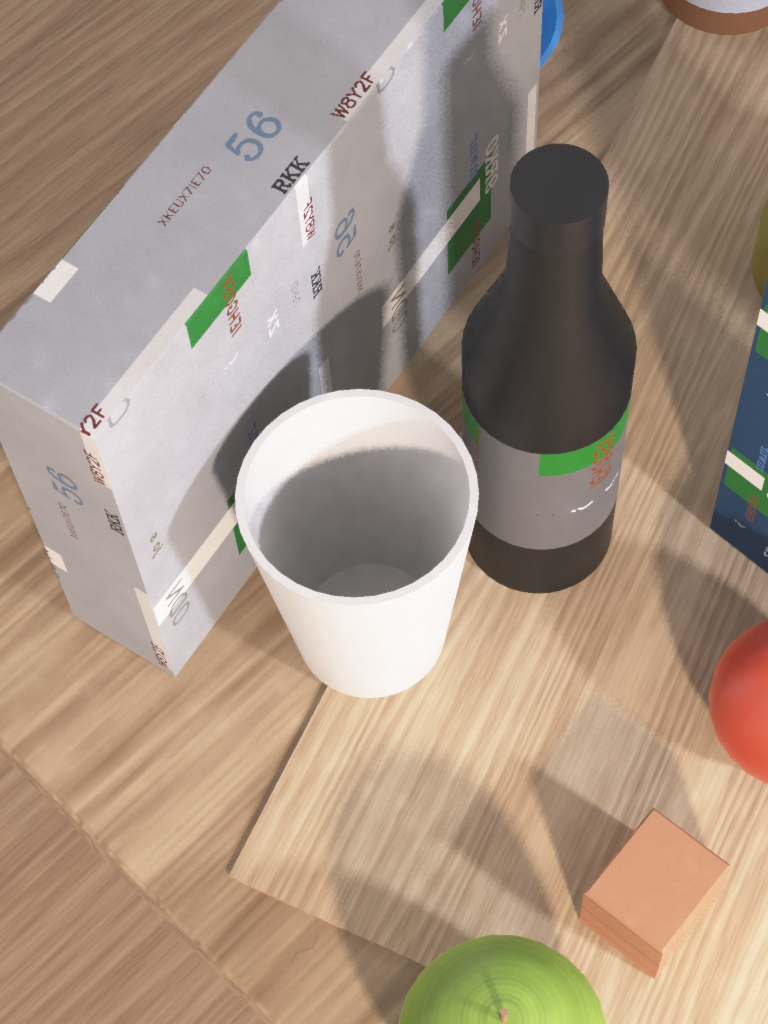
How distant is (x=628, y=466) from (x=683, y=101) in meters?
0.189

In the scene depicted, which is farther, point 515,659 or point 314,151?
point 515,659

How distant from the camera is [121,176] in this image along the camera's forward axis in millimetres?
1751

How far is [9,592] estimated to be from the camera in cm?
82.2

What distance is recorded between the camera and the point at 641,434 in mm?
842

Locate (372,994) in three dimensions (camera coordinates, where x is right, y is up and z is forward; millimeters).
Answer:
(-4, -175, 743)

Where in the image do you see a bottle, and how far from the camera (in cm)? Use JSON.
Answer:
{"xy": [548, 382], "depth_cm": 67.6}

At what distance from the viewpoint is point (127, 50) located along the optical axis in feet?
5.951

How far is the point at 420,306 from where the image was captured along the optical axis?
84.1cm

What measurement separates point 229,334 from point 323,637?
117 mm

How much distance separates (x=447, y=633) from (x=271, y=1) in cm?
115.3

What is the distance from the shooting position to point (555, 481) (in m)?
0.726

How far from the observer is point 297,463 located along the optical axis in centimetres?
74.3

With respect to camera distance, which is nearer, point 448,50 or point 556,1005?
point 556,1005

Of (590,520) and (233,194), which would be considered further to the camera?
(590,520)

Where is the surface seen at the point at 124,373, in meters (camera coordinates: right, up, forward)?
(-0.081, 0.043, 0.641)

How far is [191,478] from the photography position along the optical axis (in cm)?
71.6

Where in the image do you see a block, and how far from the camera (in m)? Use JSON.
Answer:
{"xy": [653, 892], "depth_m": 0.717}

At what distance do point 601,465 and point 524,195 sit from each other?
14.2 cm
